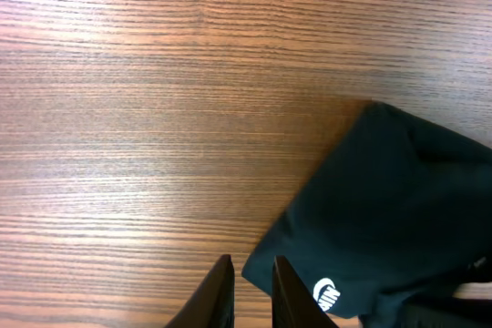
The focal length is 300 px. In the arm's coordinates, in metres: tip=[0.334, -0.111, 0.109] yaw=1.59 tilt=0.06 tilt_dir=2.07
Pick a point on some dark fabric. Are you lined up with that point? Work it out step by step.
Dark fabric: at (410, 210)
Where the gripper would land: (245, 141)
Gap right in the picture: about 0.108 m
Gap up in the picture: about -0.037 m
Picture right, in the arm's axes = (cos(yaw), sin(yaw)) = (cos(1.59), sin(1.59)) = (-0.019, 1.000)
Picture up, in the arm's axes = (-sin(yaw), cos(yaw)) = (-1.000, -0.019)
Move = gap right * picture right + gap up * picture up = 0.108 * (-0.019, 1.000) + (-0.037) * (-1.000, -0.019) = (0.035, 0.109) m
New position = tip + move = (0.334, -0.111) + (0.035, 0.109) = (0.369, -0.002) m
Length of the move = sqrt(0.035^2 + 0.109^2) = 0.114 m
Lined up (within 0.02 m)? 0.114 >= 0.02, so no
